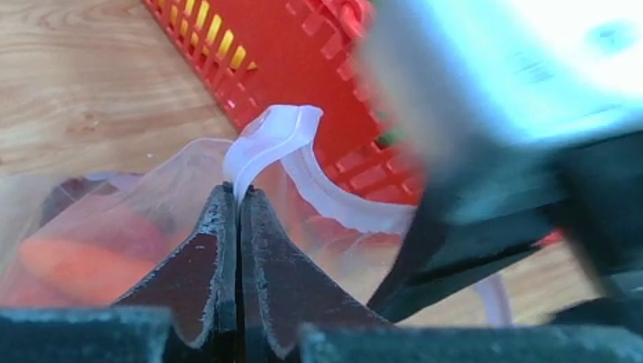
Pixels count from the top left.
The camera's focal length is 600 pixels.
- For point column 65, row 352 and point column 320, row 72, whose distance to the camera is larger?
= point column 320, row 72
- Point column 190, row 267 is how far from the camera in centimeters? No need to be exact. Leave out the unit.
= 9
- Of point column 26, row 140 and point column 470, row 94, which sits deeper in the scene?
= point column 26, row 140
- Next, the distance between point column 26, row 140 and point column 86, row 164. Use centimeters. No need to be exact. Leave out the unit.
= 5
